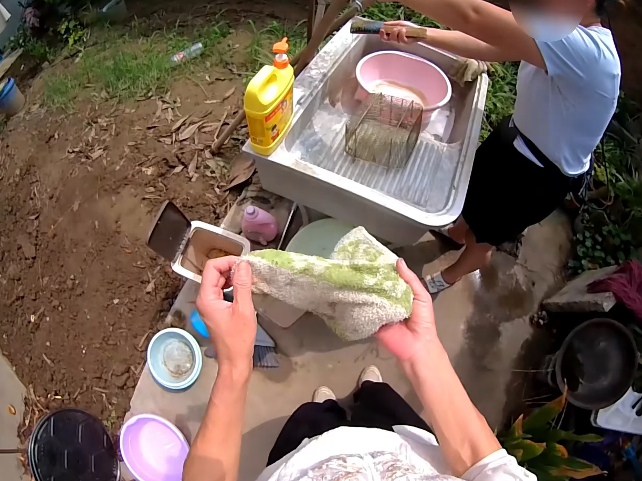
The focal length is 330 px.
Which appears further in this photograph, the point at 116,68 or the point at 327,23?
the point at 116,68

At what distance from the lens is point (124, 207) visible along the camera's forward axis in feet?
5.41

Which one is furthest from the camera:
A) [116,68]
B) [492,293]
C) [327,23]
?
[116,68]

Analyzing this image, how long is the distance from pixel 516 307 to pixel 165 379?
1800 mm

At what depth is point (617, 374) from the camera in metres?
0.91

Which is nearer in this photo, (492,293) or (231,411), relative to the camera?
(231,411)

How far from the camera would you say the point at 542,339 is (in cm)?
142.3

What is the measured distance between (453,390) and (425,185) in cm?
59.8

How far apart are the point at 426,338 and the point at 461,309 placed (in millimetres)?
1306

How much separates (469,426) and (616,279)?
4.460 ft

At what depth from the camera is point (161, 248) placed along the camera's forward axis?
3.325ft

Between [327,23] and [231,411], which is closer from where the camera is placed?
[231,411]

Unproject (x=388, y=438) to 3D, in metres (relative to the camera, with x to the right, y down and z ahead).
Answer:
(0.091, 0.270, 0.378)

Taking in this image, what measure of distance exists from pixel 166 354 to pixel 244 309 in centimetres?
124.5

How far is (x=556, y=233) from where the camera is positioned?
1.67m

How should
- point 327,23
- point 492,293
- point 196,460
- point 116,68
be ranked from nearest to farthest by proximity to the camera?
point 196,460 → point 327,23 → point 492,293 → point 116,68

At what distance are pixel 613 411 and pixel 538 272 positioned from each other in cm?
93.1

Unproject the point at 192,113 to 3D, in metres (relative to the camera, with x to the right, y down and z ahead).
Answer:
(-0.878, -0.882, 1.973)

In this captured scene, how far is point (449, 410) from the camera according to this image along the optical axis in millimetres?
332

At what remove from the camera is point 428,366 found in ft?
1.14

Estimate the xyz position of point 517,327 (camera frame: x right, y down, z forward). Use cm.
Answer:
(103.4, 44.1, 143.8)

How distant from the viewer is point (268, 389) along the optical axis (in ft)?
4.46

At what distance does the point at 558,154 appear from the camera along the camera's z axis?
62.9 cm
